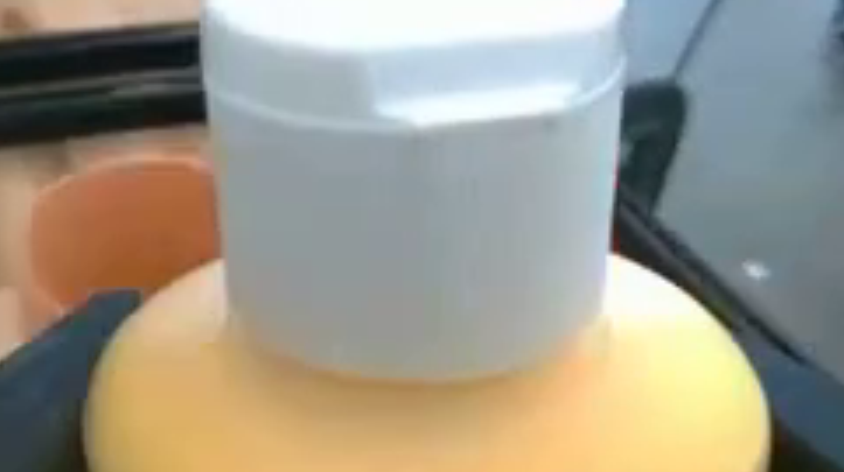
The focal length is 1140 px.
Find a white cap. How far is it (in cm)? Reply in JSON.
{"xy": [411, 138], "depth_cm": 6.7}
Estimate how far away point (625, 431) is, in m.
0.073
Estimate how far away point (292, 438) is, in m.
0.074
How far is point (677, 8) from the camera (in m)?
2.820
